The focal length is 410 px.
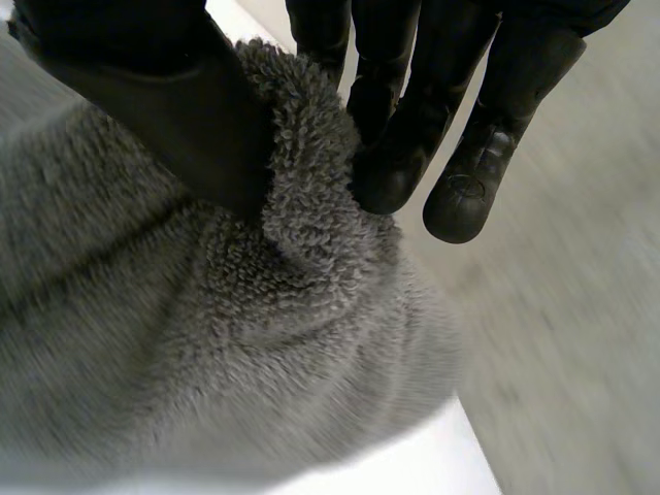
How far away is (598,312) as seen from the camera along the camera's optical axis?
1.801 ft

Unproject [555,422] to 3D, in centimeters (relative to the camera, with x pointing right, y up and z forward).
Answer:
(31.6, -24.6, 55.5)

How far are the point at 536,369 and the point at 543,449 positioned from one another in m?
0.106

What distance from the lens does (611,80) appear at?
1.903 ft

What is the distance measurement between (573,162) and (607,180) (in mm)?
52

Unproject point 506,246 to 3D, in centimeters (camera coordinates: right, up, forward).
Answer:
(27.7, -0.4, 62.2)

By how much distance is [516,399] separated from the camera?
0.583 metres

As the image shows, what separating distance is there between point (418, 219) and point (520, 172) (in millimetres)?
175

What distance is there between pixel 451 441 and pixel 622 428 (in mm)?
231

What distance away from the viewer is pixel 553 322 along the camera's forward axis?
575 millimetres

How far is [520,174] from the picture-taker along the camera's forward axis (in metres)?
0.627

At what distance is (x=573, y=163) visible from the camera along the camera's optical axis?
591 mm

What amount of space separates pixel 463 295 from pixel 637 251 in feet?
0.775

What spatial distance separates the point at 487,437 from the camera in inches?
23.38

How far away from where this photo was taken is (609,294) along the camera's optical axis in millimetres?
545

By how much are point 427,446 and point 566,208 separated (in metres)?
0.393

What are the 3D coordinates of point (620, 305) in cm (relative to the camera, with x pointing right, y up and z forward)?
(39.3, -8.2, 53.8)

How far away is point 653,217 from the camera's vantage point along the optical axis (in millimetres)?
532
